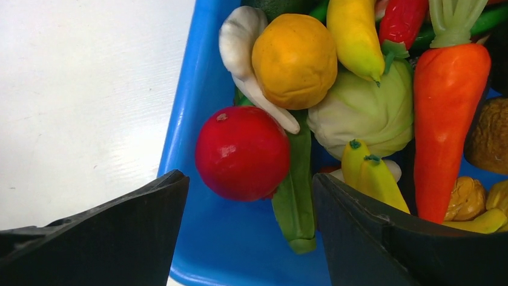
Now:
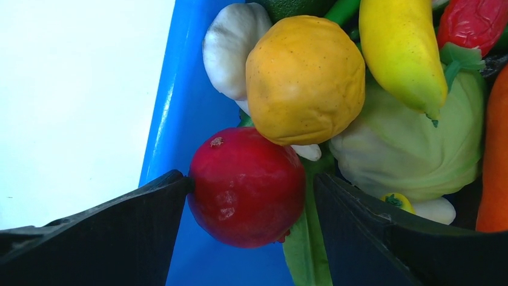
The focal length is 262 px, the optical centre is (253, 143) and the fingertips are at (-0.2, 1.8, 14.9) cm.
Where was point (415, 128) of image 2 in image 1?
[369, 95]
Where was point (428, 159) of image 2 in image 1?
[379, 117]
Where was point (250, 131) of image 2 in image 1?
[248, 108]
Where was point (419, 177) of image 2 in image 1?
[374, 134]
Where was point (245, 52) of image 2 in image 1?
[251, 41]
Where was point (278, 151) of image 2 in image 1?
[271, 123]
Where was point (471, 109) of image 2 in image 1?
[403, 84]
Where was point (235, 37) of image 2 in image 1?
[245, 30]
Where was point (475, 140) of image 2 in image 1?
[408, 108]
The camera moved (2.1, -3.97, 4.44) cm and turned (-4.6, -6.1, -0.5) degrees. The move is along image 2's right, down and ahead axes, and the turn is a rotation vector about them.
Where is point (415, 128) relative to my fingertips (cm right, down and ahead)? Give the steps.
Match in image 1: (369, 95)
Lens distortion: small
With the camera's turn undone = (369, 95) rotated by (4.6, 6.1, 0.5) degrees = (407, 71)
Parallax in y = 71 − 128 = -57 px
Pixels from centre = 71 − 143 = -72 px
Depth = (focal length × move down − pixels from centre × move ahead) ÷ parallax = (262 × (-3.97) − (-72) × 4.44) ÷ (-57) = (-1040.14 − (-319.68)) ÷ (-57) = -720.46 ÷ (-57) = 12.6 cm
Right of the camera = (x − centre x) × depth ÷ focal length = (415 − 253) × 12.6 ÷ 262 = 7.8 cm
Down from the camera = (y − centre y) × depth ÷ focal length = (128 − 143) × 12.6 ÷ 262 = -0.7 cm
Offset = (right, down, depth) − fingertips = (7.8, -0.7, 12.6) − (-0.2, 1.8, 14.9) = (8.0, -2.5, -2.3) cm
Between the fingers? no
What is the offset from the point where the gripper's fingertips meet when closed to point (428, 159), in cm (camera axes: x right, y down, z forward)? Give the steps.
Match in image 1: (379, 117)
Lens distortion: small
With the camera's turn undone = (379, 117) rotated by (4.6, 6.1, 0.5) degrees = (417, 95)
Parallax in y = 95 − 159 = -64 px
Pixels from centre = 95 − 143 = -48 px
Depth = (focal length × move down − pixels from centre × move ahead) ÷ parallax = (262 × (-3.97) − (-48) × 4.44) ÷ (-64) = (-1040.14 − (-213.12)) ÷ (-64) = -827.02 ÷ (-64) = 12.9 cm
Right of the camera = (x − centre x) × depth ÷ focal length = (428 − 253) × 12.9 ÷ 262 = 8.6 cm
Down from the camera = (y − centre y) × depth ÷ focal length = (159 − 143) × 12.9 ÷ 262 = 0.8 cm
Offset = (right, down, depth) − fingertips = (8.6, 0.8, 12.9) − (-0.2, 1.8, 14.9) = (8.8, -1.0, -2.0) cm
Between the fingers? no
